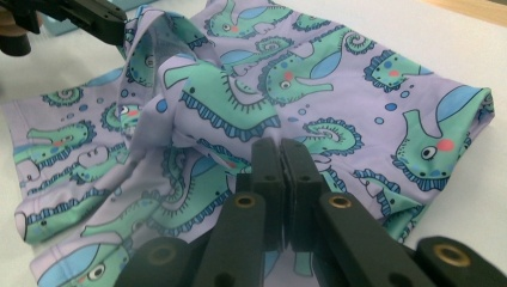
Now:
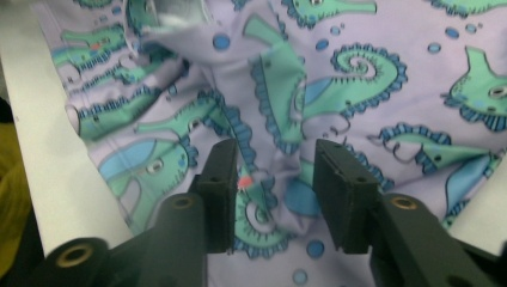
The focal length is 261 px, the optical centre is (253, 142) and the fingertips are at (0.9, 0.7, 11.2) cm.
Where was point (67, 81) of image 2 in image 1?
[26, 179]
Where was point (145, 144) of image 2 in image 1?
[88, 248]
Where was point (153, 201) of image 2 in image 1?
out of view
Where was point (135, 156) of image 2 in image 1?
[78, 262]
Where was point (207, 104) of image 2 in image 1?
[150, 204]
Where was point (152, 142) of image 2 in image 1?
[96, 246]
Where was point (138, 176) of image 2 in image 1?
[78, 284]
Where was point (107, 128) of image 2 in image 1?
[53, 231]
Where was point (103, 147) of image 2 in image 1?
[46, 257]
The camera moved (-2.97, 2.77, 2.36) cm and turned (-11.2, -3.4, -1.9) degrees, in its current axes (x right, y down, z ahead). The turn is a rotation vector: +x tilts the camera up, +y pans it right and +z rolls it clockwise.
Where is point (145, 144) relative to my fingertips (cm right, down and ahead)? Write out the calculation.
In image 1: (88, 248)
Lens distortion: small
Without the rotation = (88, 248) rotated by (11.2, 3.4, 1.9) degrees = (115, 185)
Shift in y = 185 − 144 = 41 px
Pixels from centre = 185 − 142 = 43 px
Depth = (focal length × move down − pixels from centre × move ahead) / shift = (261 × 2.77 − 43 × 2.36) / 41 = (722.97 − 101.48) / 41 = 621.49 / 41 = 15.2 cm
Right of the camera = (x − centre x) × depth / focal length = (145 − 253) × 15.2 / 261 = -6.3 cm
Down from the camera = (y − centre y) × depth / focal length = (144 − 142) × 15.2 / 261 = 0.1 cm
From the fingertips = (right, down, depth) − fingertips = (-6.3, 0.1, 15.2) − (0.9, 0.7, 11.2) = (-7.2, -0.6, 4.0) cm
Would the fingertips close on that exact spot? no
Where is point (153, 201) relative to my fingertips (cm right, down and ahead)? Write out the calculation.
In image 1: out of view, so can't triangulate
Estimated depth ≈ 12.5 cm
Right of the camera = (x − centre x) × depth / focal length = (153 − 253) × 12.5 / 261 = -4.8 cm
Down from the camera = (y − centre y) × depth / focal length = (201 − 142) × 12.5 / 261 = 2.8 cm
From the fingertips = (right, down, depth) − fingertips = (-4.8, 2.8, 12.5) − (0.9, 0.7, 11.2) = (-5.7, 2.1, 1.3) cm
Would the fingertips close on that exact spot? no
